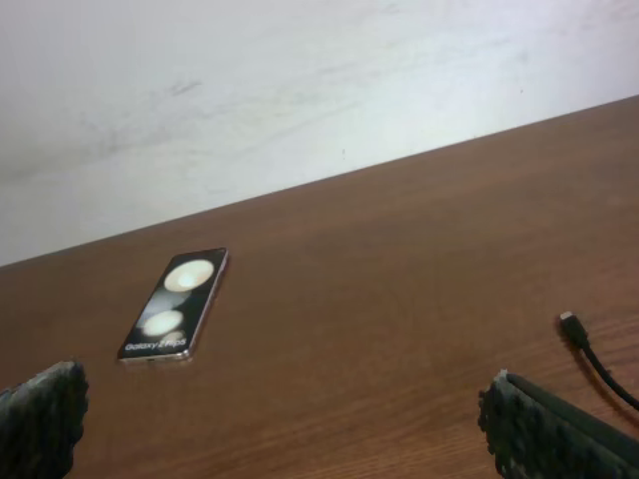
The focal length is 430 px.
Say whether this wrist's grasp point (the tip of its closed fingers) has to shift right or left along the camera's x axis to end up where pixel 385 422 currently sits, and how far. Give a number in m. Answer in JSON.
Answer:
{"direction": "right", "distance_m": 0.049}

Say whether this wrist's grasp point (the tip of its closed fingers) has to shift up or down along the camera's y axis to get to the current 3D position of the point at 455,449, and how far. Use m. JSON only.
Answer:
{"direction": "down", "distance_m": 0.089}

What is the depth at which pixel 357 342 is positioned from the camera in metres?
0.34

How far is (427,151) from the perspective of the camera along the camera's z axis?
64.0 centimetres

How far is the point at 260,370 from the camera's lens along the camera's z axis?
338 millimetres

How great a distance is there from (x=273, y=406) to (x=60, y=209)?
460 millimetres

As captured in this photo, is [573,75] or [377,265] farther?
[573,75]

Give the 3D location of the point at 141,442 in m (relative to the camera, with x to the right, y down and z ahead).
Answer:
(-0.127, 0.146, 0.300)

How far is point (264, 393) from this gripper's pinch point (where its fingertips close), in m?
0.24

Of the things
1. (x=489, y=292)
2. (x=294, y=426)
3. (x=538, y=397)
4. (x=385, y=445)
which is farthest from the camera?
(x=489, y=292)

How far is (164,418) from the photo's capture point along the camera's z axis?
314mm

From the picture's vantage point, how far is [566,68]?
2.037 ft

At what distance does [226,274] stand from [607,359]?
341mm

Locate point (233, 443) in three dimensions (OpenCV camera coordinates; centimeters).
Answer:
(-5.8, 13.7, 28.6)

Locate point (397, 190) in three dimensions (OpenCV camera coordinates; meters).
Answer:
(0.097, -0.061, 0.553)

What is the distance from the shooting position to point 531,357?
0.989ft

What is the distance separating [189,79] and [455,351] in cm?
44.6

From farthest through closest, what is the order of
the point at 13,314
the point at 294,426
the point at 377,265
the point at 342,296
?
the point at 13,314 > the point at 377,265 > the point at 342,296 > the point at 294,426

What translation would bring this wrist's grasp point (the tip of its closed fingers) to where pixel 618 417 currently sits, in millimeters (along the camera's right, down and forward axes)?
(177, 68, 160)

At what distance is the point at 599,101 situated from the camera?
2.151ft

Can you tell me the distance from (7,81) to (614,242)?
2.217 feet

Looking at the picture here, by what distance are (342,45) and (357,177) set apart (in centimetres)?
17.3

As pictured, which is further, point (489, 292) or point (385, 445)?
point (489, 292)

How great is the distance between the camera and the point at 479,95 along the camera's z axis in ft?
2.02

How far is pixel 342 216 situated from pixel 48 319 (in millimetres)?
355

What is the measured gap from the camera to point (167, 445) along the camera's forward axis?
0.29 m

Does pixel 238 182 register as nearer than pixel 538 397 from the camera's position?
No
